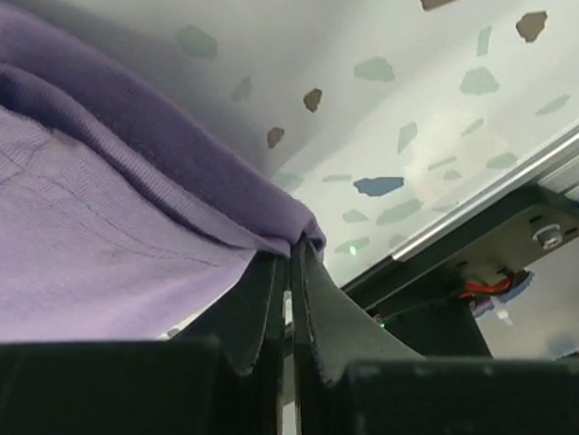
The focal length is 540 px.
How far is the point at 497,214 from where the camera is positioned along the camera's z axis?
23.3 centimetres

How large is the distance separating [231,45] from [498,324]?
366 mm

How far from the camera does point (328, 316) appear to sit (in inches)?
3.59

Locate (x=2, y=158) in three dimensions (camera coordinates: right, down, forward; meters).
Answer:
(-0.064, -0.013, 0.119)

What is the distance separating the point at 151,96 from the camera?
0.379 ft

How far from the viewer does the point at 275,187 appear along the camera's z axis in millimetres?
138

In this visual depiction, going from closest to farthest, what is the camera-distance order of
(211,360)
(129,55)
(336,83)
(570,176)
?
(211,360), (129,55), (336,83), (570,176)

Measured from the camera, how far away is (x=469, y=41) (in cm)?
14.1

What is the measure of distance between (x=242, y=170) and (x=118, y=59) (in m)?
0.038

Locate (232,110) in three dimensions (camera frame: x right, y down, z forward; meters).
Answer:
(-0.015, -0.028, 0.139)

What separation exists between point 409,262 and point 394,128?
109mm

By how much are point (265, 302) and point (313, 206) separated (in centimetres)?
9.8

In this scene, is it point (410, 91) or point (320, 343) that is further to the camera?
point (410, 91)

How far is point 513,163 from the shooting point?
210mm

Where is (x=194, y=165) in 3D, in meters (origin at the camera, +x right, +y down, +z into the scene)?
(-0.023, -0.013, 0.130)

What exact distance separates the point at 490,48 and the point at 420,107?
26 millimetres

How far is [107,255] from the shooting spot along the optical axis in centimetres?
15.5

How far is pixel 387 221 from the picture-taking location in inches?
8.76

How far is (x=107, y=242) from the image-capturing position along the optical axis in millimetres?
149

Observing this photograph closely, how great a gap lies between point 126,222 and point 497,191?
0.155 m

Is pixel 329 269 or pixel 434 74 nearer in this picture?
pixel 434 74

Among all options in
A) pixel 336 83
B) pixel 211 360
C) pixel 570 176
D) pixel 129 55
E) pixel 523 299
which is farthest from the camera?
pixel 523 299

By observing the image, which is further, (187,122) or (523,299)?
(523,299)
